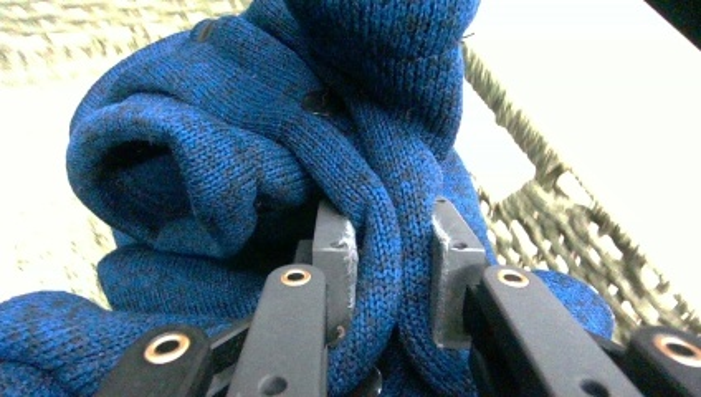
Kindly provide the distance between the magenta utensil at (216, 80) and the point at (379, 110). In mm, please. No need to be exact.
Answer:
Not in view
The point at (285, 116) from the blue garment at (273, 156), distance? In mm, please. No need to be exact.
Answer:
11 mm
